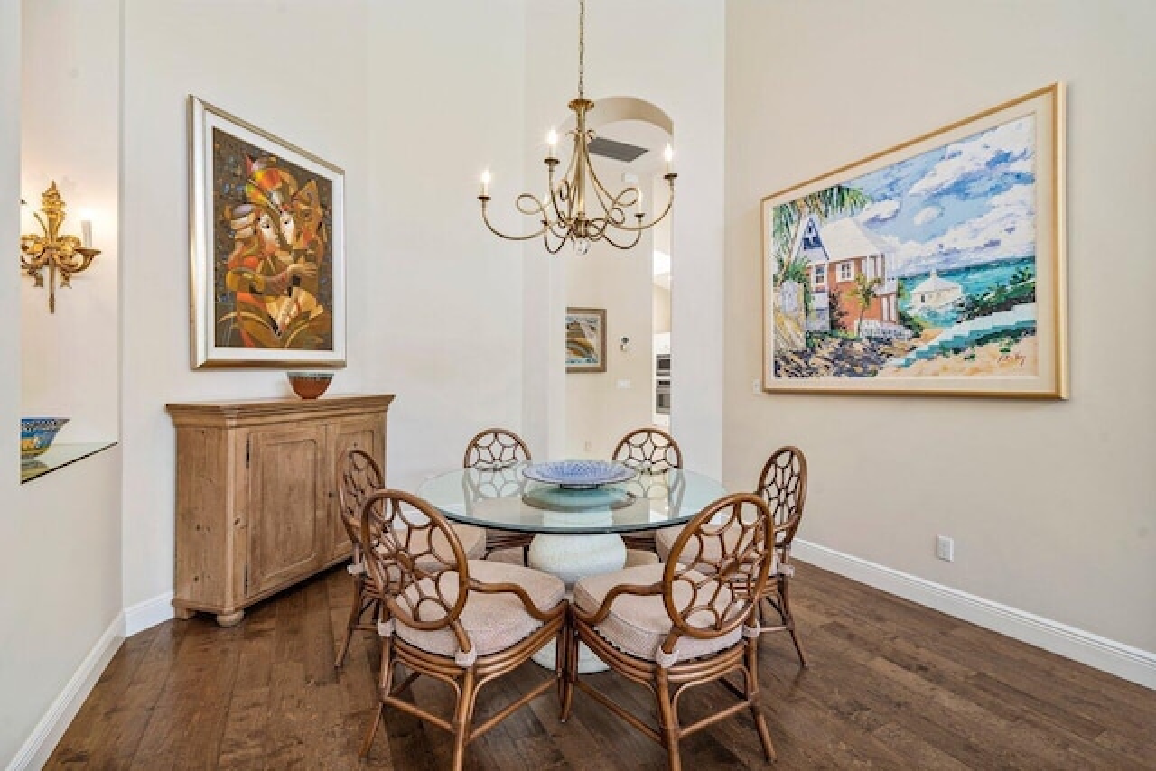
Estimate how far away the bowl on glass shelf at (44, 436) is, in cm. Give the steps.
Opposite edges: (20, 419), (70, 419)
Physical size ~ 18.0 cm
Size in the image = 70 - 20 = 50 px
Focal length ~ 540 px
Depth = focal length * physical size / size in the image = 540 * 18.0 / 50 = 194.4 cm
